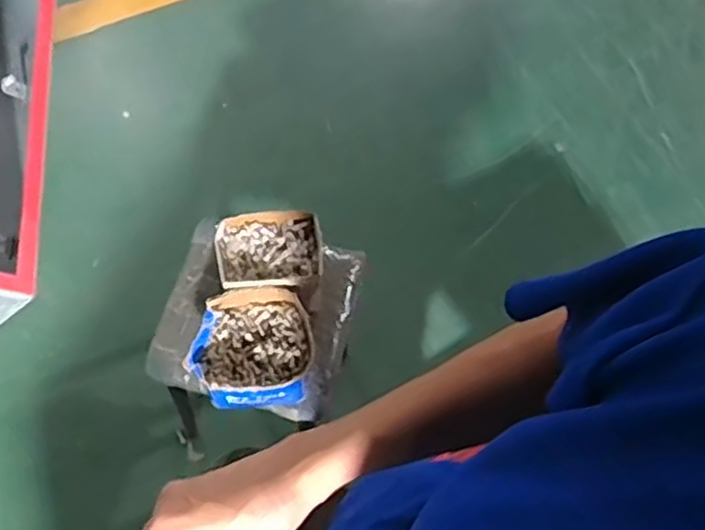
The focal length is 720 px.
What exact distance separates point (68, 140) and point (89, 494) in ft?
2.556

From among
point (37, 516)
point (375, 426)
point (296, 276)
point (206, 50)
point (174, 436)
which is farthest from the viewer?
point (206, 50)

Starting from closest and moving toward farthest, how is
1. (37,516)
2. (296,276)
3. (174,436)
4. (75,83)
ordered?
(296,276) < (37,516) < (174,436) < (75,83)

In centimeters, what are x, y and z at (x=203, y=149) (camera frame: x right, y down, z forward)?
(-34.8, -26.9, 167.3)

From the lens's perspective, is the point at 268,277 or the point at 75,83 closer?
the point at 268,277

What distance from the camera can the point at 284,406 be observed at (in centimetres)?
102.5

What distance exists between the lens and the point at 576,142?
170.2cm

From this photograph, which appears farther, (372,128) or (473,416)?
(372,128)

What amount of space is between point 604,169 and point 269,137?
2.635 ft

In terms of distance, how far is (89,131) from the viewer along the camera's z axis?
65.28 inches

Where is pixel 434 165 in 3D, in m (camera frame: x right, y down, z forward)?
(0.198, -0.240, 1.743)

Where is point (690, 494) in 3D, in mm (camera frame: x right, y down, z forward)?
(102, 70, 218)

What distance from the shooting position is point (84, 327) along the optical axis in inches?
58.26

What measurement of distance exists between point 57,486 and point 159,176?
26.97 inches

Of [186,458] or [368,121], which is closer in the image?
[186,458]

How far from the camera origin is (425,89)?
5.714 feet

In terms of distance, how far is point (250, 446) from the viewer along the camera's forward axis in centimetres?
138.1

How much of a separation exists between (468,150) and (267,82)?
51.1 centimetres

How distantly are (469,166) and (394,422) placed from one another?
4.488 feet

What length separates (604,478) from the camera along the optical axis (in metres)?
0.247

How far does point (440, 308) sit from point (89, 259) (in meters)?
0.761

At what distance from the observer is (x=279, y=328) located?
3.263ft

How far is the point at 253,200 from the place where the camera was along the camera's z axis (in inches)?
66.47
